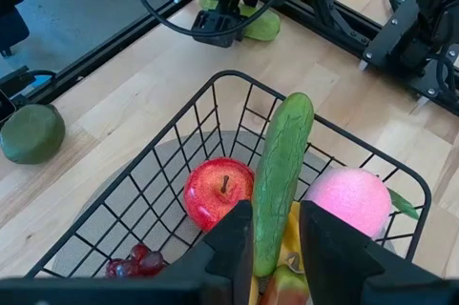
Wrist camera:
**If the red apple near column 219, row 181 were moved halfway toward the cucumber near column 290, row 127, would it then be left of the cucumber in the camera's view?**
yes

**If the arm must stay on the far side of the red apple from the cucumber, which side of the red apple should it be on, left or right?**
left

